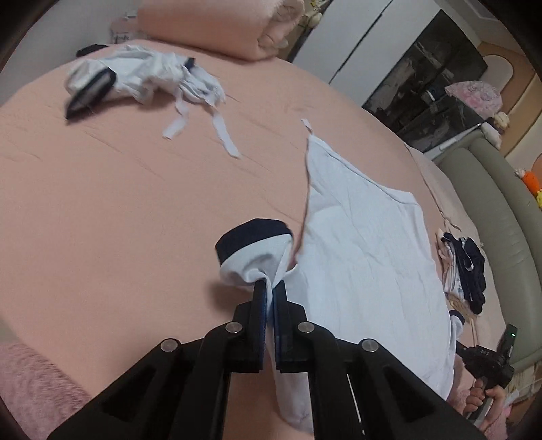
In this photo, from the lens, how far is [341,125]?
476 millimetres

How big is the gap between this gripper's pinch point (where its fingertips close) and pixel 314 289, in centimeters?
7.1

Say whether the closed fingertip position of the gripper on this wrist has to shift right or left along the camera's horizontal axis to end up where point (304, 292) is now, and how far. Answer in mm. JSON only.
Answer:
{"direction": "right", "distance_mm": 31}

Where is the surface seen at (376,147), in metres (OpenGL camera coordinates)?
(0.300, 0.239, -0.499)

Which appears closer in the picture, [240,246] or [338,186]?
[240,246]

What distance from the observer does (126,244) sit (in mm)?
151

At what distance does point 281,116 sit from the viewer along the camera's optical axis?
372 mm

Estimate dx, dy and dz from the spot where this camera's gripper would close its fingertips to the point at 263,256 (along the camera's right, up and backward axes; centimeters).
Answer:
(-0.3, 2.1, 1.3)

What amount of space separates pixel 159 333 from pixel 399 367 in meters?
0.155

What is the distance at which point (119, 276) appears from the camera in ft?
0.448

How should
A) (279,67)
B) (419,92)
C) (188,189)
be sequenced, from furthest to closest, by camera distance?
(419,92)
(279,67)
(188,189)

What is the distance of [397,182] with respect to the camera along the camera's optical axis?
1.443ft

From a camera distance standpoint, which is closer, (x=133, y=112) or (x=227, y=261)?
(x=227, y=261)

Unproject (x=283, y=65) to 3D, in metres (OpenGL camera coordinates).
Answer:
(0.059, 0.693, -0.667)

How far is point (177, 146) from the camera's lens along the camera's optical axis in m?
0.227

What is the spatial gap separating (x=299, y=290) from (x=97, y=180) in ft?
0.771

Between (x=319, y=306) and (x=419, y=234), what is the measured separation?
328 mm

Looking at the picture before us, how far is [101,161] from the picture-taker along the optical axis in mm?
171

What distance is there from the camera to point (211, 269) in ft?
0.576

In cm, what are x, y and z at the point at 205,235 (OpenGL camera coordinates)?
(-5.9, -0.3, -18.9)

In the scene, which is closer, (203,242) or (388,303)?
(203,242)

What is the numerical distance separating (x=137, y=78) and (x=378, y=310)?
1.452ft

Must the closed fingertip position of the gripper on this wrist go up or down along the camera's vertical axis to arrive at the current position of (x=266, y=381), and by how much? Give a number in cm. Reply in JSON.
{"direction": "down", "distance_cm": 9.0}

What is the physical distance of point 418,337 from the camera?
22.4 centimetres

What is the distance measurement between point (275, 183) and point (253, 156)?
52 millimetres

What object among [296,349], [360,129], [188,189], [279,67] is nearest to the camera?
[296,349]

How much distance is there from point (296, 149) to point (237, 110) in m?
0.127
